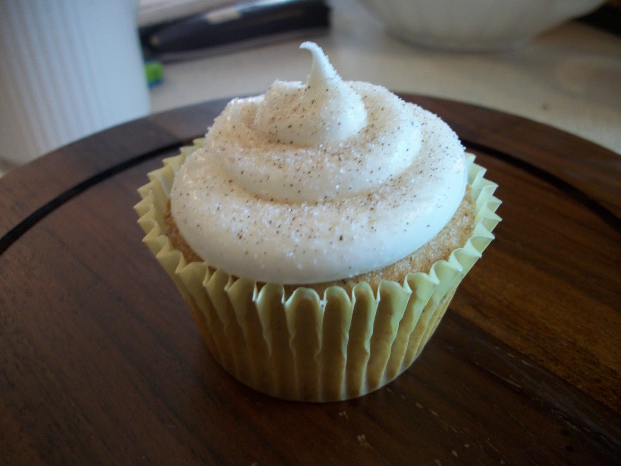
depth reading for the white frosting swirl ... 14 cm
depth reading for the pale yellow cupcake wrapper ... 14 cm
depth reading for the surface at (579,207) ... 19 cm
depth reading for the cupcake ... 14 cm
depth reading for the surface at (454,385) ... 16 cm
depth reading for the surface at (347,331) ... 15 cm
